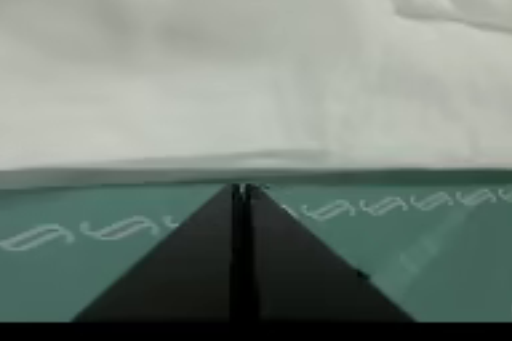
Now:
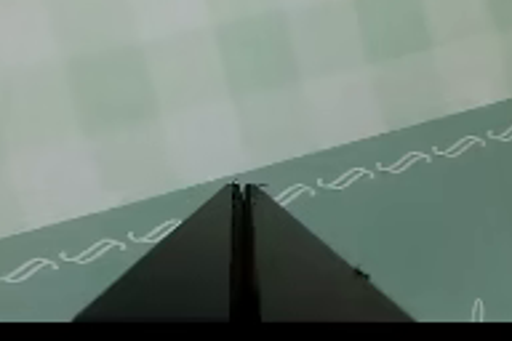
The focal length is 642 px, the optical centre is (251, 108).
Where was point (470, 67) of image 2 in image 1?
[456, 124]
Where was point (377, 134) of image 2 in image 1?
[367, 169]
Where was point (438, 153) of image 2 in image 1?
[414, 203]
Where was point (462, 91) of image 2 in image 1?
[445, 146]
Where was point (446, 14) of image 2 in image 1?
[449, 64]
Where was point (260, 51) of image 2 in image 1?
[281, 43]
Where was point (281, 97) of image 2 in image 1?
[290, 101]
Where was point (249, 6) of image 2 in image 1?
out of view
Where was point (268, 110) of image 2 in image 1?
[273, 112]
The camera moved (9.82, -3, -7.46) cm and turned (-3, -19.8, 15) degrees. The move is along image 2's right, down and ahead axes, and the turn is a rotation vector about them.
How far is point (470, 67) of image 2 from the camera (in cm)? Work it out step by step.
Match in image 1: (456, 124)
Lens distortion: small
With the camera's turn undone = (456, 124) rotated by (3, 19.8, -15) degrees = (733, -7)
Shift in x = 733 - 470 = 263 px
Pixels from centre = 733 - 251 = 482 px
Depth = (focal length * move right - pixels from centre * move ahead) / shift = (642 * 9.82 - 482 * (-7.46)) / 263 = (6304.44 - (-3595.72)) / 263 = 9900.16 / 263 = 37.6 cm
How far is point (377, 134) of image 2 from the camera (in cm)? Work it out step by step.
Match in image 1: (367, 169)
Lens distortion: small
With the camera's turn undone = (367, 169) rotated by (3, 19.8, -15) degrees = (629, 73)
Shift in x = 629 - 377 = 252 px
Pixels from centre = 629 - 251 = 378 px
Depth = (focal length * move right - pixels from centre * move ahead) / shift = (642 * 9.82 - 378 * (-7.46)) / 252 = (6304.44 - (-2819.88)) / 252 = 9124.32 / 252 = 36.2 cm
